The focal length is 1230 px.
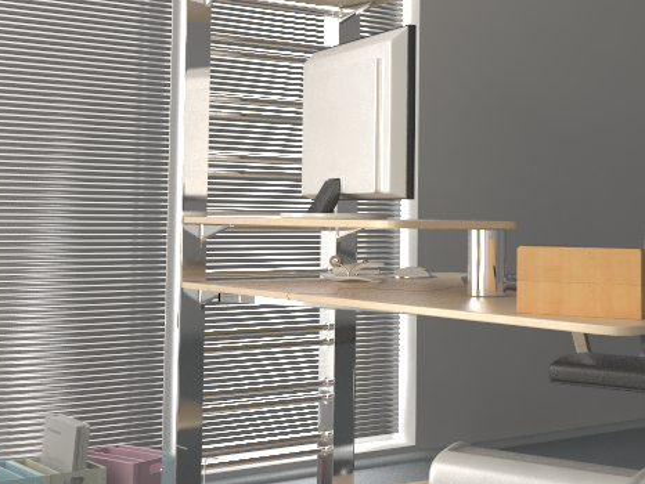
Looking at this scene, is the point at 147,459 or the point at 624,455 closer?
the point at 147,459

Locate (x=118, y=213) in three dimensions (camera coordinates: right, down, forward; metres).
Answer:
(-0.65, -0.09, 3.95)

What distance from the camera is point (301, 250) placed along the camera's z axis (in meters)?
4.37

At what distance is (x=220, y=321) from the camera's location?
4181 mm

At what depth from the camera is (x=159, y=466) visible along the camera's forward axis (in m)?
3.67

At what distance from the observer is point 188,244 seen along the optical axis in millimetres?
3045

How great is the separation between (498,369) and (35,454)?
1865mm

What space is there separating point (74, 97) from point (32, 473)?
1.15m

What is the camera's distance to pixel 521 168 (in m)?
4.89

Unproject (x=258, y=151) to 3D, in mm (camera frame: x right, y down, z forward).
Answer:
(-222, -314, 4245)

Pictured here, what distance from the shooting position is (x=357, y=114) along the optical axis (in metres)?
2.71

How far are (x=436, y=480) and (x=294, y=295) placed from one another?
488 mm

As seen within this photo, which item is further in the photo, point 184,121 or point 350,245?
point 350,245

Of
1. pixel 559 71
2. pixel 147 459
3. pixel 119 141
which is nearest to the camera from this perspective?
pixel 147 459

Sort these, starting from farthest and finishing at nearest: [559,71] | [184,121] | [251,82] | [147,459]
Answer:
[559,71] > [251,82] > [147,459] > [184,121]

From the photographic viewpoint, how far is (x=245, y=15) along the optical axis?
420 centimetres

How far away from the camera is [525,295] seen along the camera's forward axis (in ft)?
7.03

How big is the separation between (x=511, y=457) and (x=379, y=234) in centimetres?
221

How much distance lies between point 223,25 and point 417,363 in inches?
56.7

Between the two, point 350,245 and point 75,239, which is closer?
point 350,245

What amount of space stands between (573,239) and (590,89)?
645 millimetres

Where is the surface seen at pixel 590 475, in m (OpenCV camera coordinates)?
(0.49, 0.42, 2.26)

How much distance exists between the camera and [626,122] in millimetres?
5257
